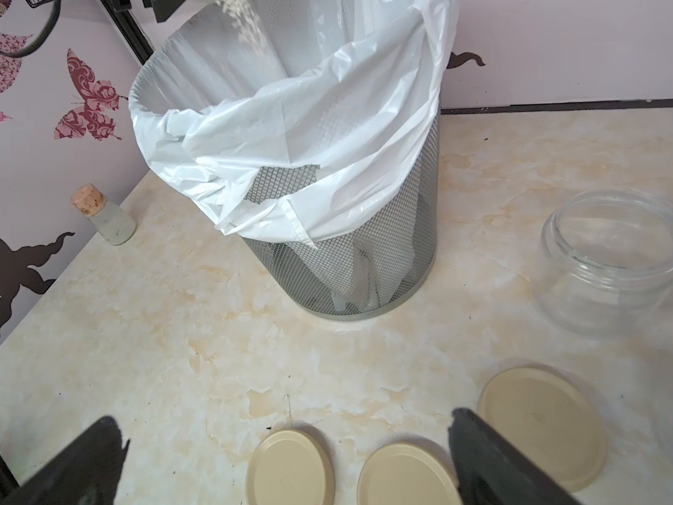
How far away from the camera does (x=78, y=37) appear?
620 mm

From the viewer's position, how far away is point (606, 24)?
484mm

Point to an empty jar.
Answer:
[613,264]

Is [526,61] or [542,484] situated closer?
[542,484]

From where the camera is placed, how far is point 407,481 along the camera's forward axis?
0.994ft

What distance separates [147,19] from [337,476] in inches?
34.00

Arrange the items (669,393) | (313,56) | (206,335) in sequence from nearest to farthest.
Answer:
(669,393), (313,56), (206,335)

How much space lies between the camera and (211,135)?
0.18m

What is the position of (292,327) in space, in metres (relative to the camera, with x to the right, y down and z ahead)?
(-0.058, 0.087, 0.427)

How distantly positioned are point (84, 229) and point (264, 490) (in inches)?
26.88

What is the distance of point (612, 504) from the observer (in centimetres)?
28.4

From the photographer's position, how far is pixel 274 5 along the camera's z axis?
34.6 cm

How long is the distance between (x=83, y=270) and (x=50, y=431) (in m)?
0.30

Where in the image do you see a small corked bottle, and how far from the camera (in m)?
(110, 214), 0.584 m

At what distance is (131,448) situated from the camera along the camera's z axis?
0.38 metres

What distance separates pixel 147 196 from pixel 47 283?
0.28m

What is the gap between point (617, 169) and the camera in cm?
44.6

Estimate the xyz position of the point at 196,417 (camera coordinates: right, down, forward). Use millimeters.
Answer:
(-169, 183, 387)

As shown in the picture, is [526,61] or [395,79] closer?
[395,79]
